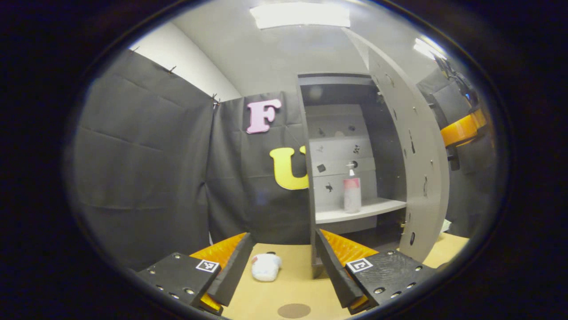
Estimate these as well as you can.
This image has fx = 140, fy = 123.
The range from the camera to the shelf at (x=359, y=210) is 0.450 m.
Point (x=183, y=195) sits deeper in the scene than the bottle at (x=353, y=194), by 0.296 m.
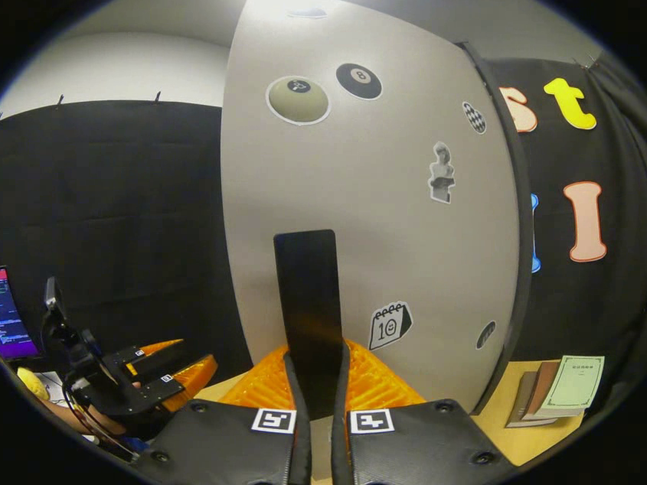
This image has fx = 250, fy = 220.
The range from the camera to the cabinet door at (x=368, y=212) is 0.167 m.
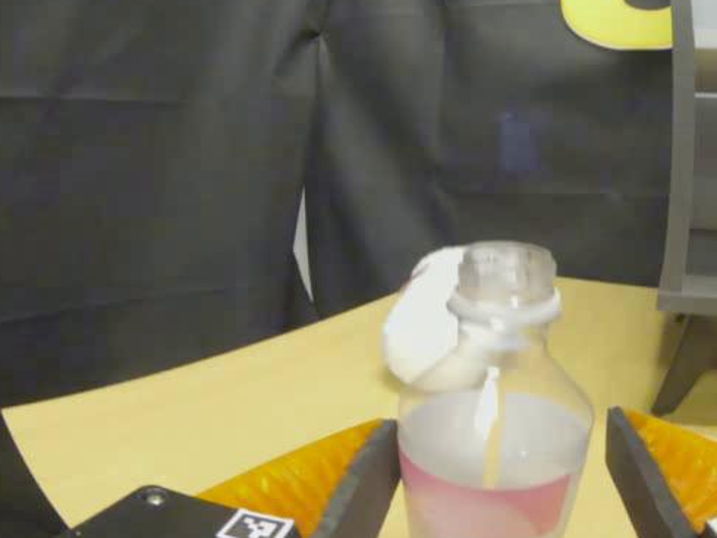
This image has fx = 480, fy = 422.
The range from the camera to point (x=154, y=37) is 0.715 m.
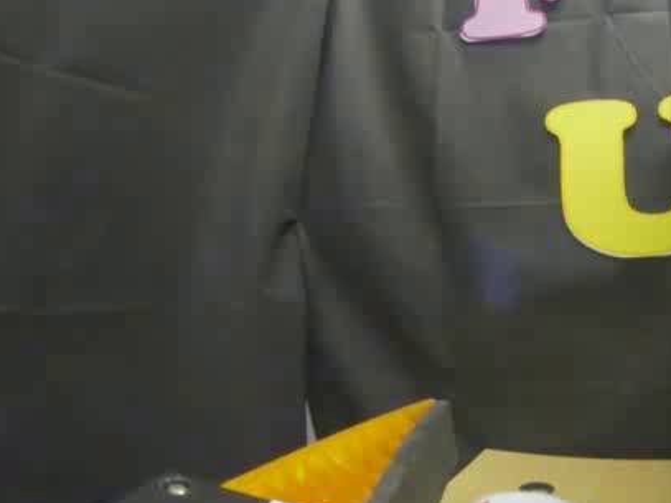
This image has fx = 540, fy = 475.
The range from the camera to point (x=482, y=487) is 0.834 m.
